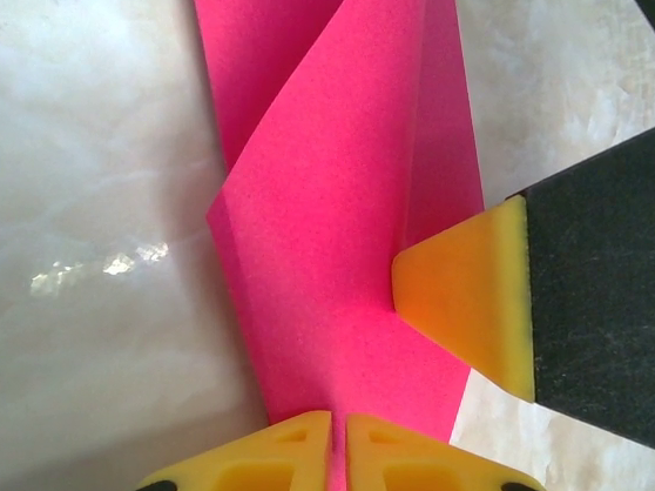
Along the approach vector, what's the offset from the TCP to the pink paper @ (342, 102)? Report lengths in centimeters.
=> 4.7 cm
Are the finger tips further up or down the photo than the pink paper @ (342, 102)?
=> down
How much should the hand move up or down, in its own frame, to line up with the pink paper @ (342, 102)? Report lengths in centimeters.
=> 5.9 cm up
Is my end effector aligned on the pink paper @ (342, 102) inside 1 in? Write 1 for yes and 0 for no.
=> 0
